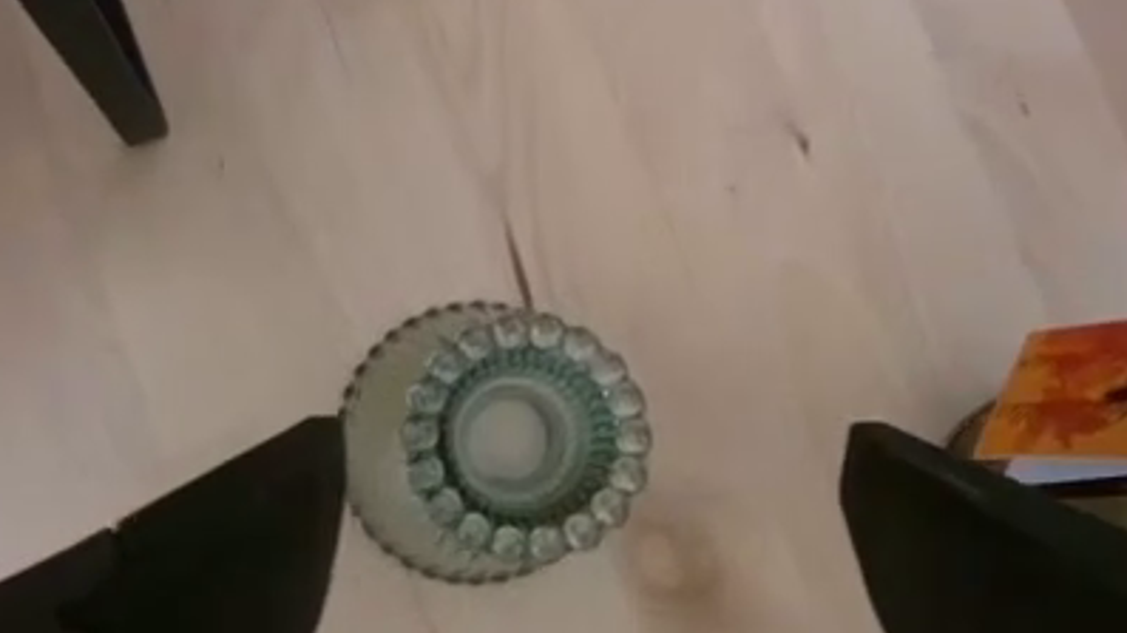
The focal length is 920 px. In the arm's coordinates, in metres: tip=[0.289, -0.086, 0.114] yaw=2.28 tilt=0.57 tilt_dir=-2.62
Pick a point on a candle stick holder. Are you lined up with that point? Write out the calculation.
Candle stick holder: at (498, 438)
Where the gripper would land: (540, 468)
Gap right in the image: about -0.007 m
Gap up in the image: about 0.004 m
Image right, in the arm's axes = (cos(yaw), sin(yaw)) = (cos(2.28), sin(2.28)) = (-0.651, 0.759)
Image up, in the arm's axes = (-sin(yaw), cos(yaw)) = (-0.759, -0.651)
Move = gap right * image right + gap up * image up = -0.007 * (-0.651, 0.759) + 0.004 * (-0.759, -0.651) = (0.002, -0.008) m
Target = tip + move = (0.289, -0.086) + (0.002, -0.008) = (0.291, -0.094) m
Distance to move = sqrt(0.002^2 + (-0.008)^2) = 0.008 m
Lined up (within 0.02 m)? 0.008 < 0.02, so yes
